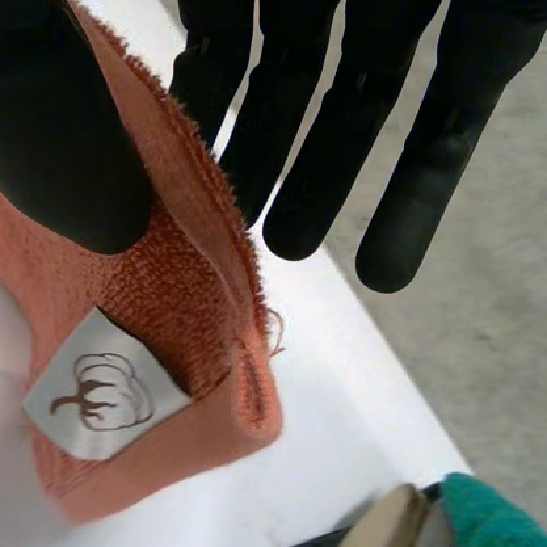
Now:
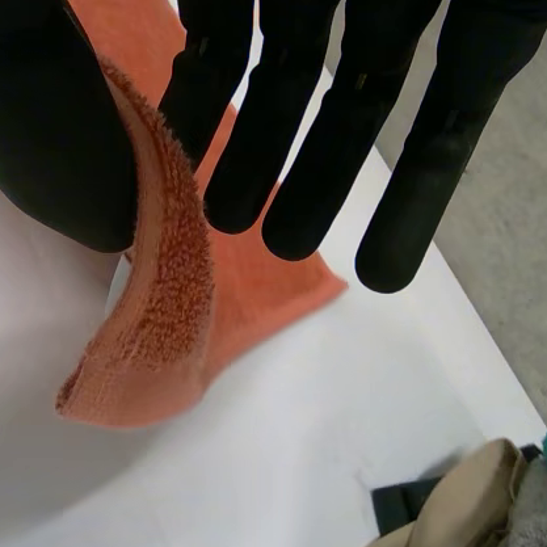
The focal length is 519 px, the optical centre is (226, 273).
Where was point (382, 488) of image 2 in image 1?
[295, 546]
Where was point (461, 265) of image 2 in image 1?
[374, 306]
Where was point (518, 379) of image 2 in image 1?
[433, 411]
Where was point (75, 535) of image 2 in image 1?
out of view
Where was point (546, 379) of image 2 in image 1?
[457, 410]
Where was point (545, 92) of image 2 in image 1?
hidden
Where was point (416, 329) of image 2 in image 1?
[331, 377]
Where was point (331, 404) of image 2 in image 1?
[243, 467]
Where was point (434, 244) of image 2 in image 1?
[350, 287]
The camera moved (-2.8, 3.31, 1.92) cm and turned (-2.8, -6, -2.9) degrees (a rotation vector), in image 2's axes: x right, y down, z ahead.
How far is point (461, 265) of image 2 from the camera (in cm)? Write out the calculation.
Same point in image 1: (374, 306)
Lens distortion: small
Without the rotation = (374, 306) rotated by (2.8, 6, 2.9) degrees = (433, 290)
Disparity in x = 433 - 461 = -28 px
Pixels from centre = 433 - 226 = 207 px
Depth = (focal length · move right - pixels from centre · move ahead) / disparity = (519 · (-2.8) - 207 · 1.92) / (-28) = (-1453.2 - 397.44) / (-28) = -1850.64 / (-28) = 66.1 cm
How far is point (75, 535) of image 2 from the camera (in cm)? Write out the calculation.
Same point in image 1: out of view, so can't triangulate
Depth by eye ≈ 21.7 cm
